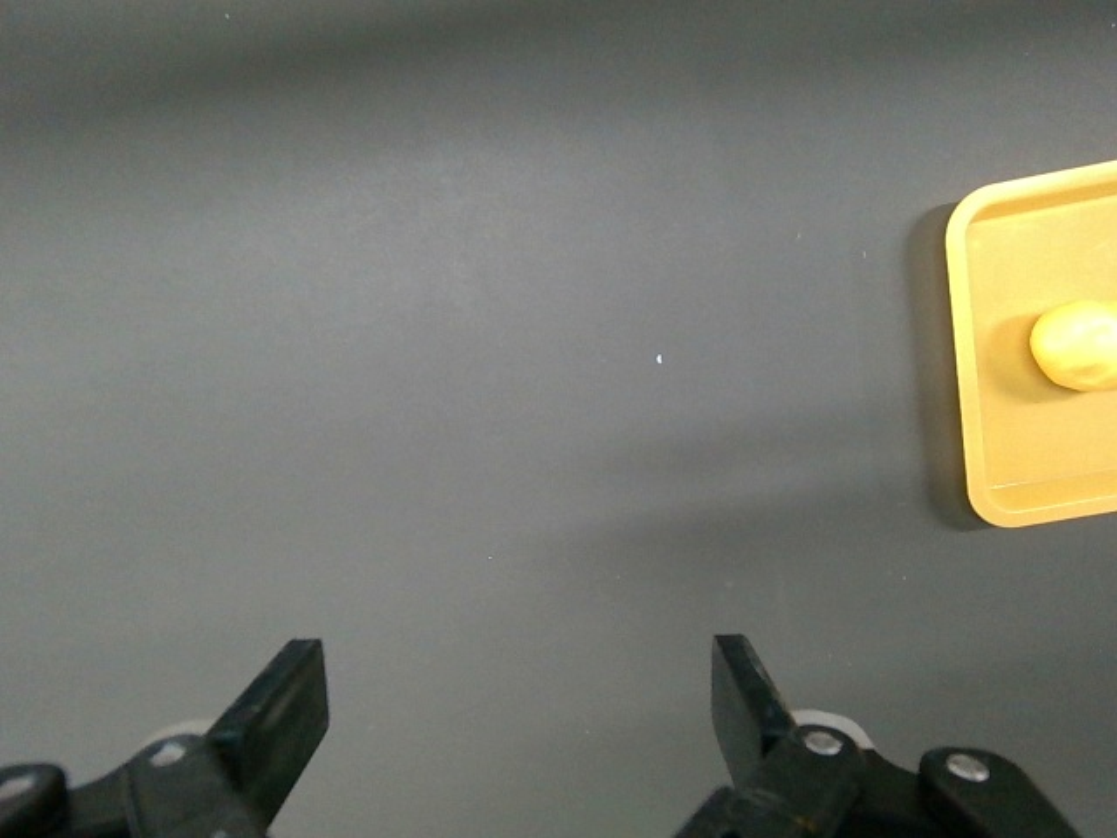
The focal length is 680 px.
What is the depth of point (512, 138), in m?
0.52
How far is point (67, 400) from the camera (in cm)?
56.4
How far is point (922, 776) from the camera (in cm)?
10.1
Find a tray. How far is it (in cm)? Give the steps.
Position in the image: (995, 350)
Endpoints: (1031, 178), (1031, 524)
Apparent span = 524 − 178 = 346 px
Actual span ≈ 26.5 cm
Depth = focal length × actual span ÷ apparent span = 680 × 26.5 ÷ 346 = 52.1 cm
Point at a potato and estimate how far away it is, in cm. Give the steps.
Position in the image: (1077, 343)
Endpoints: (1073, 302), (1073, 390)
Apparent span = 390 − 302 = 88 px
Actual span ≈ 6.5 cm
Depth = focal length × actual span ÷ apparent span = 680 × 6.5 ÷ 88 = 50.2 cm
